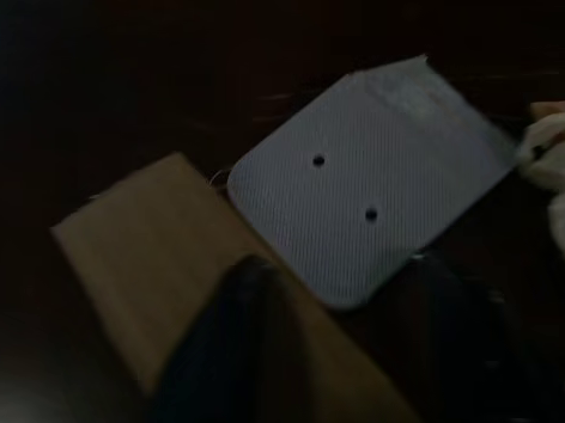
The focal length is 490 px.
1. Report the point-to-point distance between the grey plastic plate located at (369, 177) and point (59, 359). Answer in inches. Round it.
Approx. 4 inches.
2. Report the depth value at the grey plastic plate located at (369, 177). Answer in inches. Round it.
Approx. 5 inches.
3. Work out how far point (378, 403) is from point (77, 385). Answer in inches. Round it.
Approx. 3 inches.
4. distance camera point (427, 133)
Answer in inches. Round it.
Approx. 6 inches.
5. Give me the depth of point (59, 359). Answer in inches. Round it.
Approx. 5 inches.
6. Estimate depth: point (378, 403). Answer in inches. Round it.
Approx. 4 inches.
